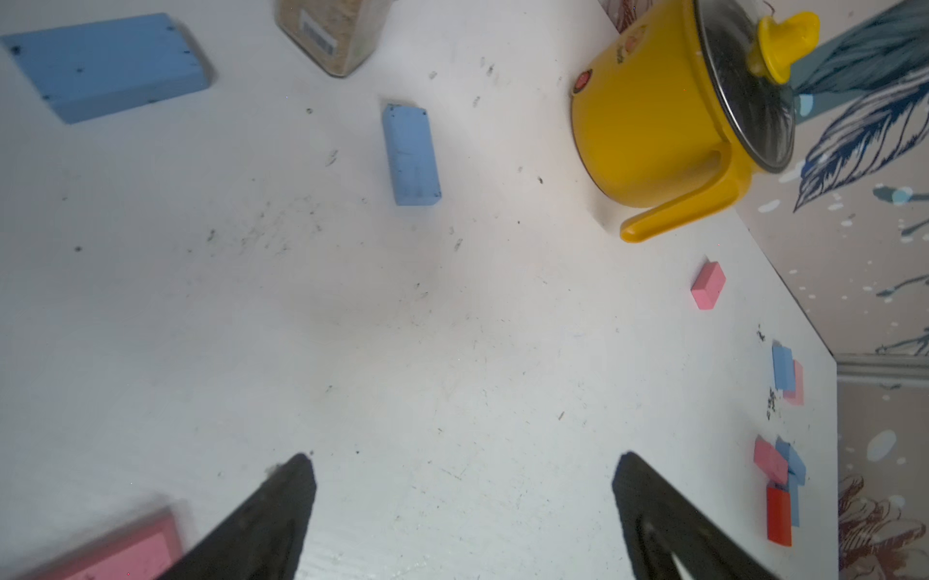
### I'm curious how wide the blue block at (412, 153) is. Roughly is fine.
32 millimetres

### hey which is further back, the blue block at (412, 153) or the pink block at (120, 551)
The blue block

